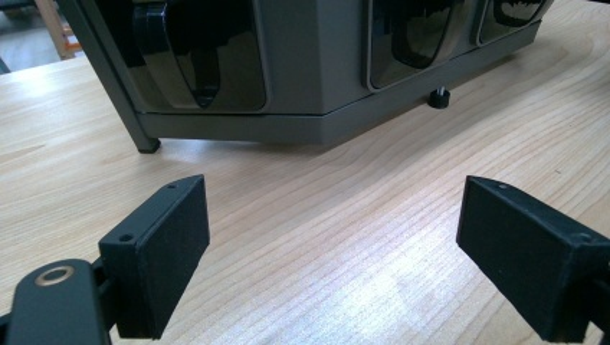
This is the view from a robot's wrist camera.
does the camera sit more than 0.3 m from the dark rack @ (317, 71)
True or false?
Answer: false
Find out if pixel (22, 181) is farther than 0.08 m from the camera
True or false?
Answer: true
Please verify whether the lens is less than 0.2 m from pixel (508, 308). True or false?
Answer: true
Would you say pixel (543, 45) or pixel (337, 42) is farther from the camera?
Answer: pixel (543, 45)
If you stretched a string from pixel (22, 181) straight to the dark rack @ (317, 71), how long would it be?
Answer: 0.192 m
